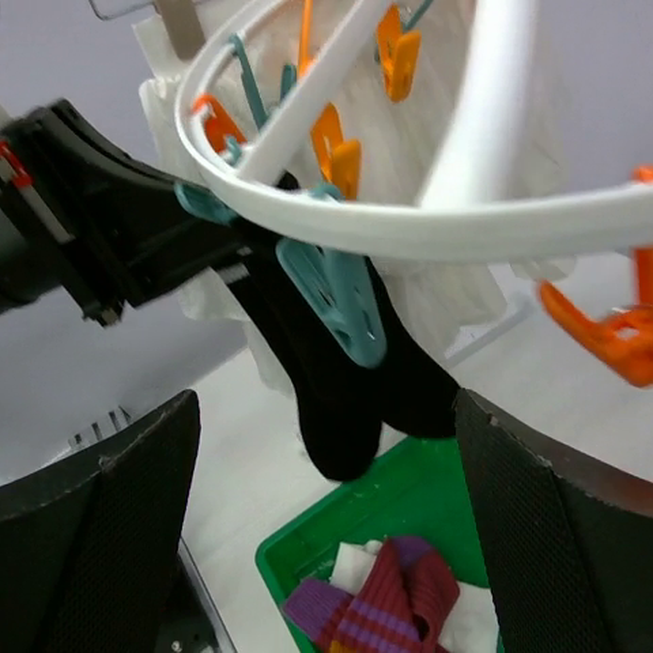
By how much should the gripper move forward to bring its tips level with the black sock @ (x=342, y=381)? I need it in inches. Answer: That'd be 4.9 inches.
How far left or right of the fingertips is the black sock @ (x=342, y=381)? I need it in inches. Answer: 0.4 inches right, roughly.
